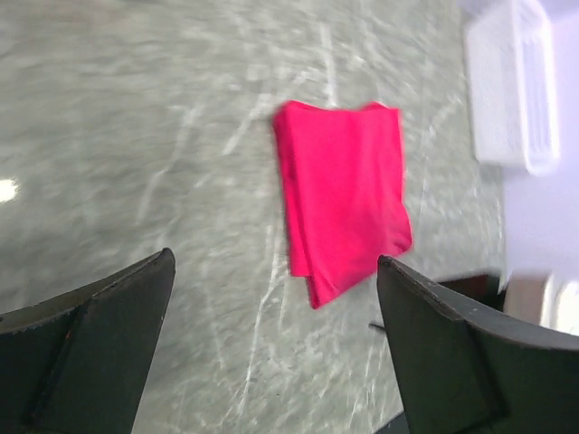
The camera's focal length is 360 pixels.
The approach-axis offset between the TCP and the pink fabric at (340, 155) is 0.23 m.
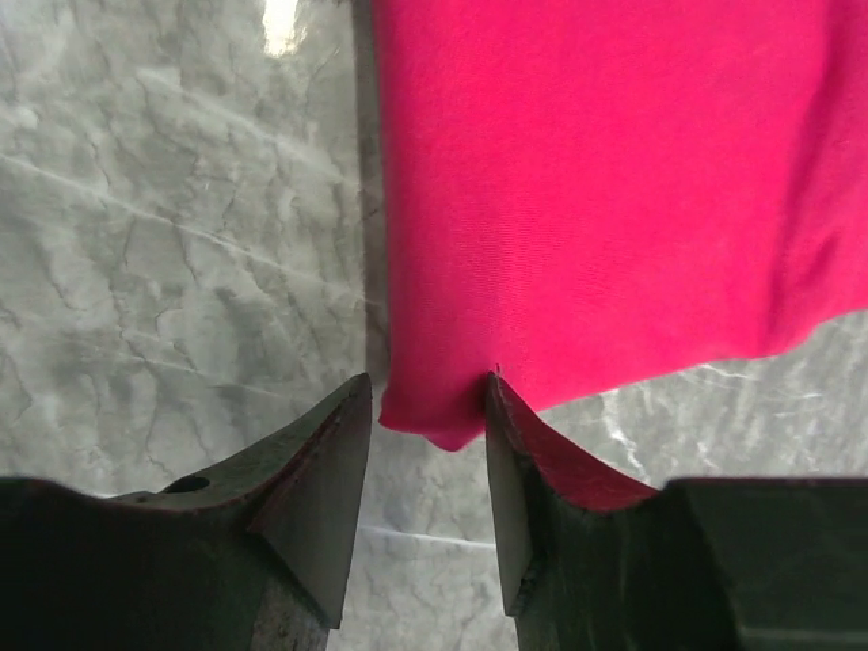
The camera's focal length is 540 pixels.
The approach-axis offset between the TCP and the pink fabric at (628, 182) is 0.06 m.
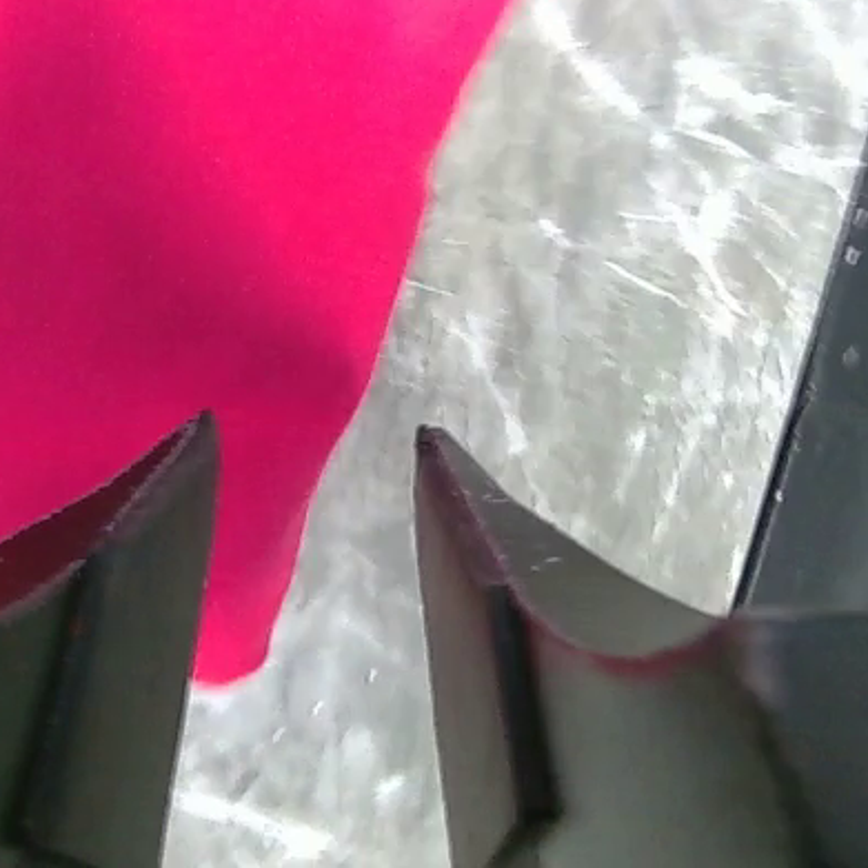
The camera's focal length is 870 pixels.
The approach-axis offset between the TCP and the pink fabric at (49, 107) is 0.04 m.
